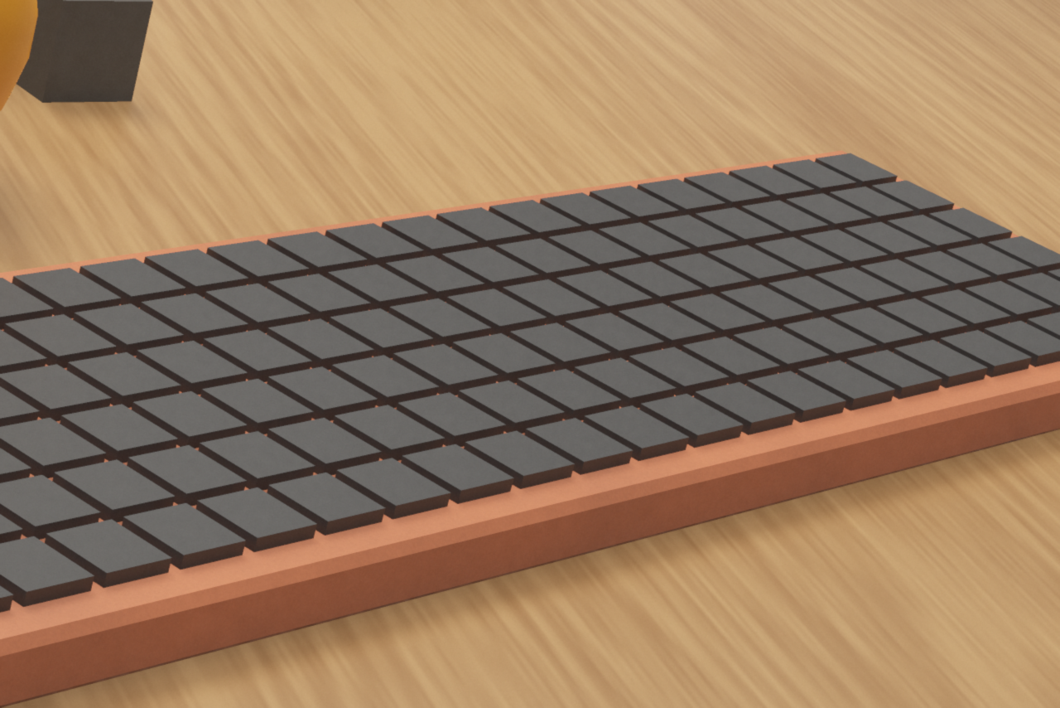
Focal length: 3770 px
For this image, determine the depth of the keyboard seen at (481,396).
roughly 780 mm
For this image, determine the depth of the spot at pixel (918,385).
roughly 853 mm
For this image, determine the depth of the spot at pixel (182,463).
roughly 712 mm
